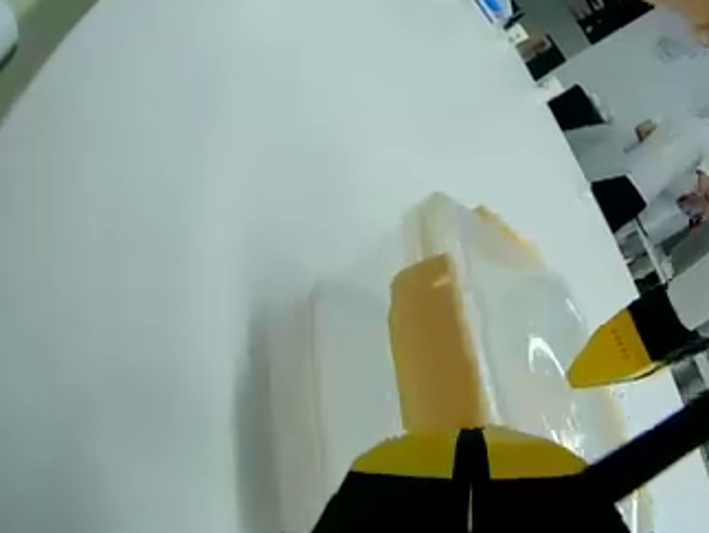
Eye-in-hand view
### What's the depth to the spot at 295,483?
16.2 centimeters

### What's the depth to the spot at 295,117?
28.2 centimeters

### What's the depth to the spot at 703,106?
225.8 centimeters

### What's the depth to the spot at 240,194?
21.8 centimeters

